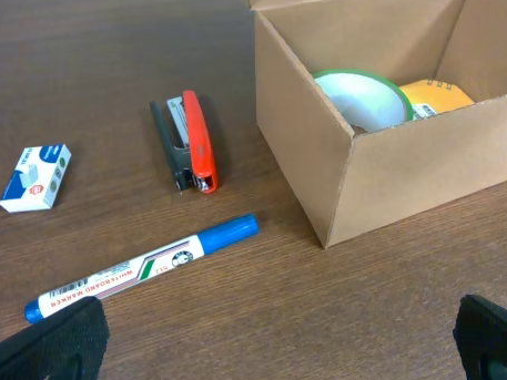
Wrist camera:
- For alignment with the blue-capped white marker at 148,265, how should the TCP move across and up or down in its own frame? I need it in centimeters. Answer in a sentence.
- The in-plane displacement from the gripper axis to the blue-capped white marker at 148,265 amounts to 8.2cm to the left and 6.4cm down.
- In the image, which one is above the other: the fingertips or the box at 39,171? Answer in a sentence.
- The box at 39,171 appears above the fingertips in the image.
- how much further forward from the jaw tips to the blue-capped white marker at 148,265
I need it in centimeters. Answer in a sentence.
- Along the tool axis, the blue-capped white marker at 148,265 sits beyond the tool tip by 10.1cm.
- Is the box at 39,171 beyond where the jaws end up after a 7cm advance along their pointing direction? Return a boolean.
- true
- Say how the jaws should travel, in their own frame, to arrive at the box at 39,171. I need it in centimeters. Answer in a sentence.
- The hand-frame displacement from the fingertips to the box at 39,171 is 17.6cm to the left, 3.0cm down and 16.2cm forward.
